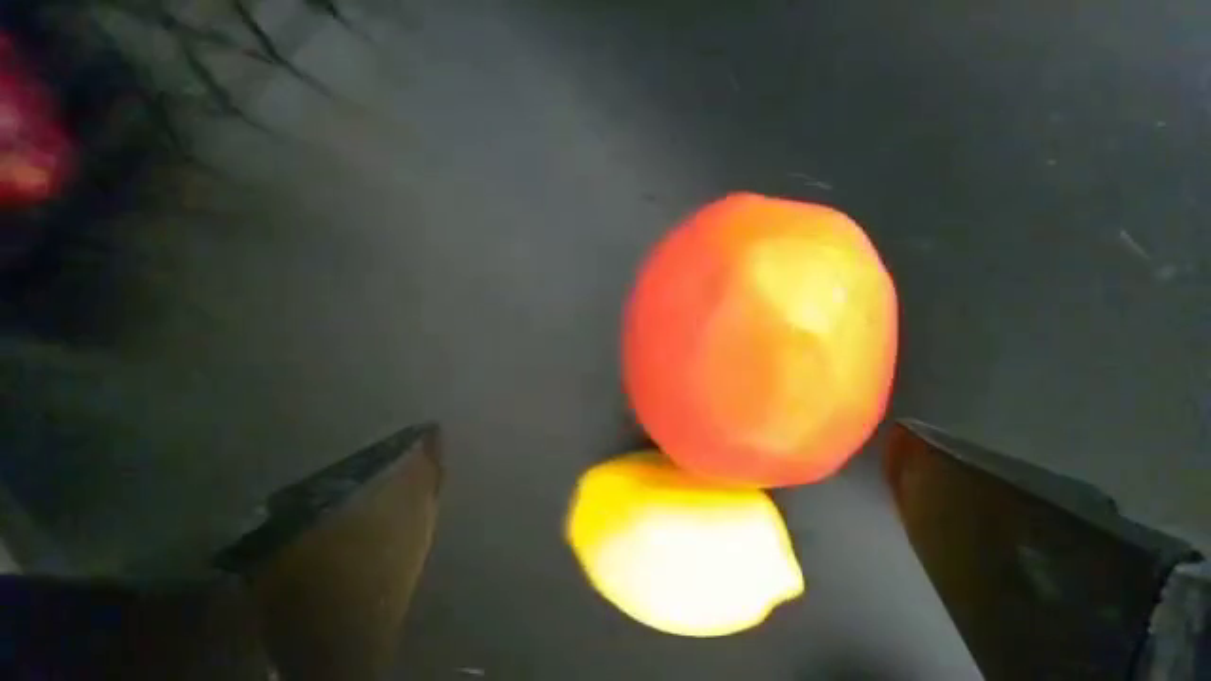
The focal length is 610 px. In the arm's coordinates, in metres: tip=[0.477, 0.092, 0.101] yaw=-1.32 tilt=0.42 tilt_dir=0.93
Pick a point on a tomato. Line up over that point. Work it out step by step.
Tomato: pixel (759, 320)
Where the gripper would land: (705, 408)
Gap right in the picture ~ 0.013 m
Gap up in the picture ~ 0.022 m
Picture right, in the arm's axes = (cos(yaw), sin(yaw)) = (cos(-1.32), sin(-1.32)) = (0.248, -0.969)
Picture up, in the arm's axes = (-sin(yaw), cos(yaw)) = (0.969, 0.248)
Move = gap right * picture right + gap up * picture up = 0.013 * (0.248, -0.969) + 0.022 * (0.969, 0.248) = (0.025, -0.007) m
New position = tip + move = (0.477, 0.092) + (0.025, -0.007) = (0.502, 0.085) m
Length of the move = sqrt(0.025**2 + (-0.007)**2) = 0.026 m
Lined up to begin with (within 0.02 m)? 0.026 >= 0.02, so no
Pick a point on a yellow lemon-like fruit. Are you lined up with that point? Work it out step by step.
Yellow lemon-like fruit: pixel (678, 540)
Where the gripper would land: (705, 408)
Gap right in the picture ~ -0.009 m
Gap up in the picture ~ -0.040 m
Picture right, in the arm's axes = (cos(yaw), sin(yaw)) = (cos(-1.32), sin(-1.32)) = (0.248, -0.969)
Picture up, in the arm's axes = (-sin(yaw), cos(yaw)) = (0.969, 0.248)
Move = gap right * picture right + gap up * picture up = -0.009 * (0.248, -0.969) + (-0.040) * (0.969, 0.248) = (-0.041, -0.001) m
New position = tip + move = (0.477, 0.092) + (-0.041, -0.001) = (0.436, 0.091) m
Length of the move = sqrt((-0.041)**2 + (-0.001)**2) = 0.041 m
Lined up (within 0.02 m)? 0.041 >= 0.02, so no
